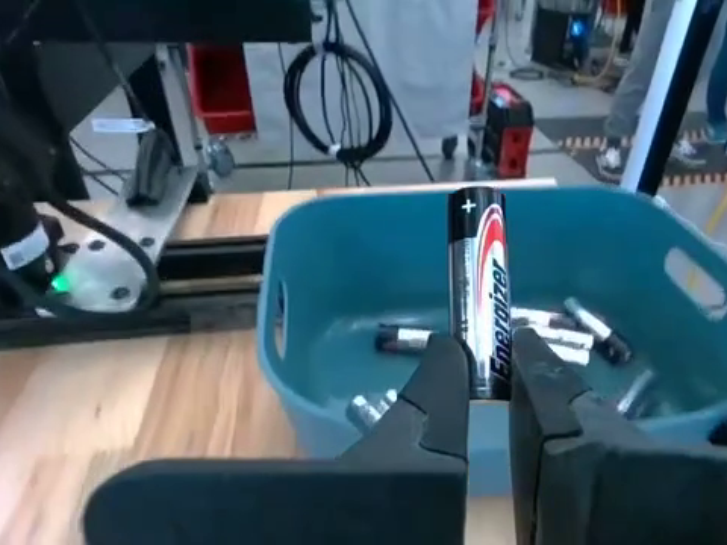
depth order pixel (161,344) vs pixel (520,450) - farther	pixel (161,344)
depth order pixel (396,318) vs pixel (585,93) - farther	pixel (585,93)
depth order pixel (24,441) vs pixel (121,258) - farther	pixel (121,258)
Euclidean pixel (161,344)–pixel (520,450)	26.5 cm
